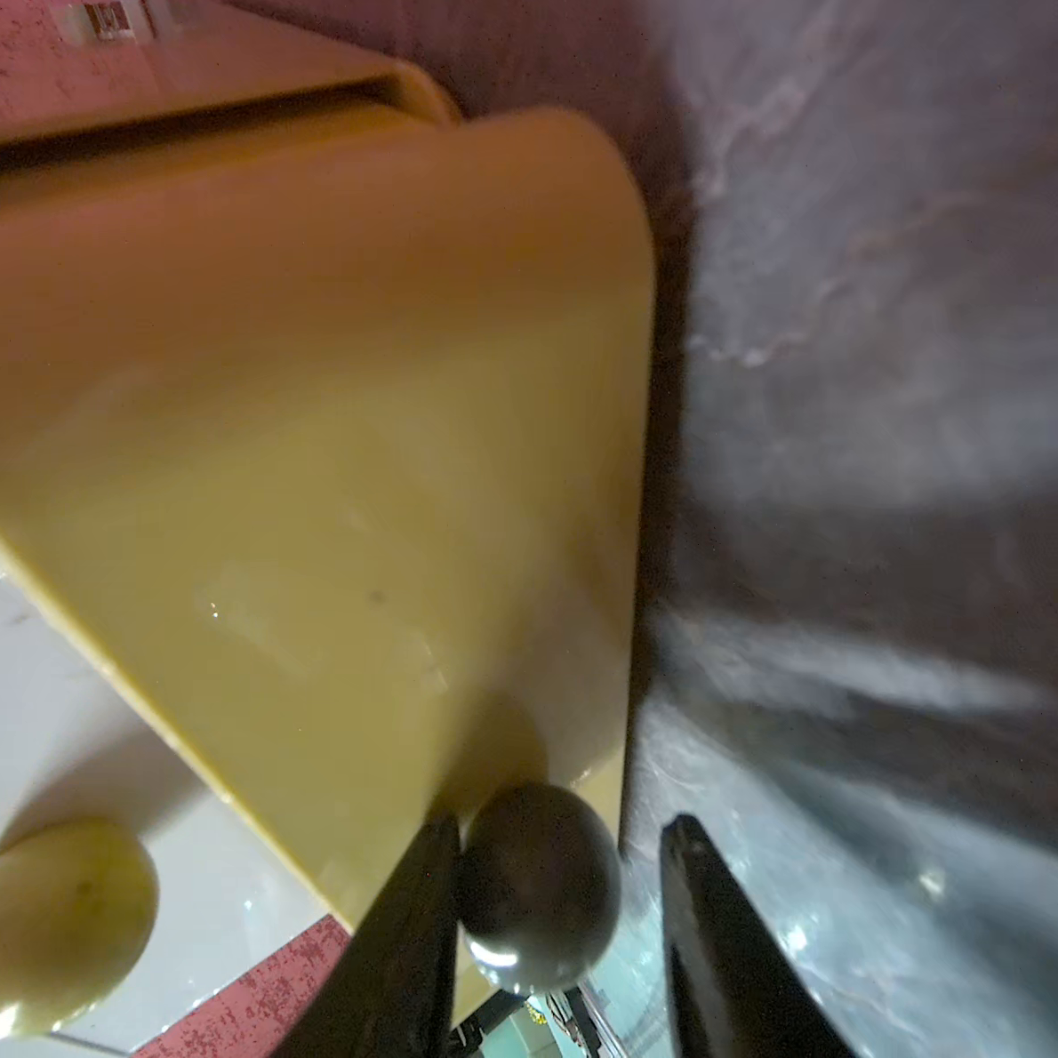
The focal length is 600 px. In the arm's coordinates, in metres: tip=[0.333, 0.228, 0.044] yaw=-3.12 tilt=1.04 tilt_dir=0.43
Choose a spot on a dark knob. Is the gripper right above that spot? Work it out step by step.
Dark knob: at (535, 889)
Going straight down, the gripper lands at: (556, 854)
Gap right in the picture ~ 0.003 m
Gap up in the picture ~ 0.007 m (as if seen from straight overhead; perspective puts the point's pixel below the landing spot)
Picture right, in the arm's axes = (cos(yaw), sin(yaw)) = (cos(-3.12), sin(-3.12)) = (-1.000, -0.022)
Picture up, in the arm's axes = (-sin(yaw), cos(yaw)) = (0.022, -1.000)
Move = gap right * picture right + gap up * picture up = 0.003 * (-1.000, -0.022) + 0.007 * (0.022, -1.000) = (-0.003, -0.007) m
Goal = tip + move = (0.333, 0.228) + (-0.003, -0.007) = (0.330, 0.221) m
Distance to move = sqrt((-0.003)**2 + (-0.007)**2) = 0.008 m
Lined up (within 0.02 m)? 0.008 < 0.02, so yes
